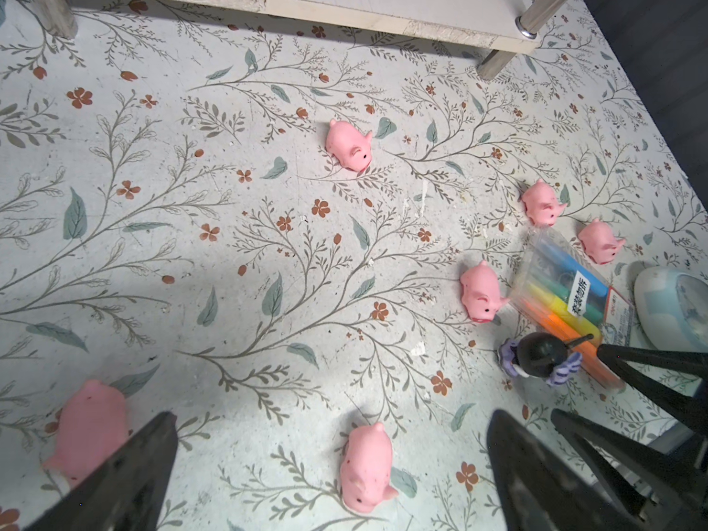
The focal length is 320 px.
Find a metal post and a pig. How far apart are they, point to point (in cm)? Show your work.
Metal post: at (530, 21), depth: about 36.1 cm
Pig: at (367, 489), depth: about 19.7 cm
Offset in the image plane: about 42.6 cm
Depth offset = 36.1 - 19.7 = 16.4 cm
Distance = sqrt(offset in the image plane^2 + depth offset^2) = sqrt(42.6^2 + 16.4^2) = 45.6 cm
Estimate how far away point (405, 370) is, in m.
0.258
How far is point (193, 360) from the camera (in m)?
0.211
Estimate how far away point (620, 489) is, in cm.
21.2
